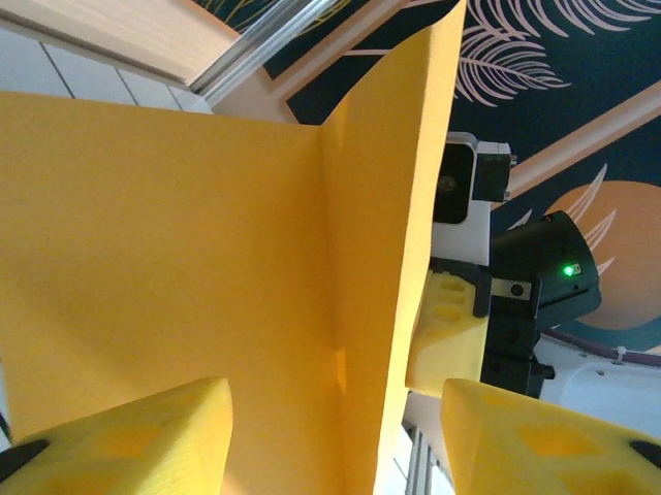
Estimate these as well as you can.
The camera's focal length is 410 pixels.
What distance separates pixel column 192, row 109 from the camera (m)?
Maybe 0.642 m.
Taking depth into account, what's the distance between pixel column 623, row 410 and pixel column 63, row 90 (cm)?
Around 56.8 cm, point to point.
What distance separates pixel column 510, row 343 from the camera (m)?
Its depth is about 0.201 m.
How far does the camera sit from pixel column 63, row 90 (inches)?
16.3 in or so.
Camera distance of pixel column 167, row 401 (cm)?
About 7.8 cm.
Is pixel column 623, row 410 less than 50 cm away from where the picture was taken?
Yes.
